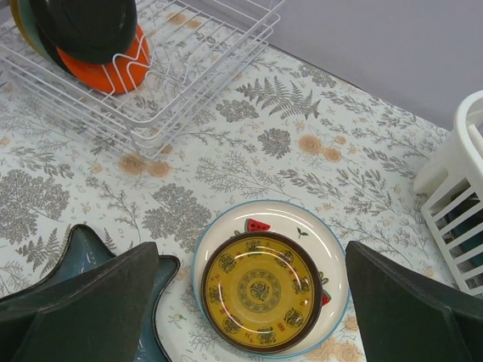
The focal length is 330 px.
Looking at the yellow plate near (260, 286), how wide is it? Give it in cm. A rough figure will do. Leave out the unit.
15
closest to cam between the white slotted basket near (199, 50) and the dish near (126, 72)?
dish
